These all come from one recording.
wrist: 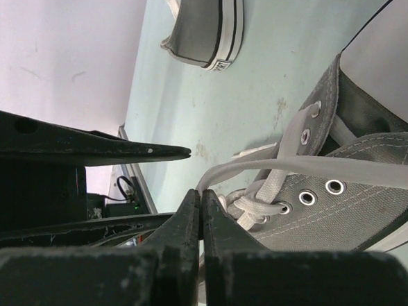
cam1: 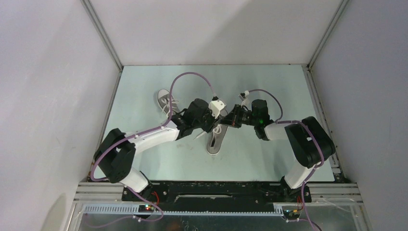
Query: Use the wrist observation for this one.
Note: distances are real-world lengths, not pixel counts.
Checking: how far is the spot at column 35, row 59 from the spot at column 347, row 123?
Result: 679 millimetres
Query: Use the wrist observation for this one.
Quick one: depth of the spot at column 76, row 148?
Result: 145 millimetres
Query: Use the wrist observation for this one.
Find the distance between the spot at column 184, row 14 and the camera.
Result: 282 millimetres
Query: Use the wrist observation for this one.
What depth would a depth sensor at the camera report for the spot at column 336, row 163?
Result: 131 millimetres
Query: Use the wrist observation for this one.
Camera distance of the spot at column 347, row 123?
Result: 142 millimetres
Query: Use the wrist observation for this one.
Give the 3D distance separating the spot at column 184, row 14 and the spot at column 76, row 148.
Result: 193 millimetres
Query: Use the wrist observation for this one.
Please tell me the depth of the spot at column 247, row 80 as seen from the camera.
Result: 291 millimetres
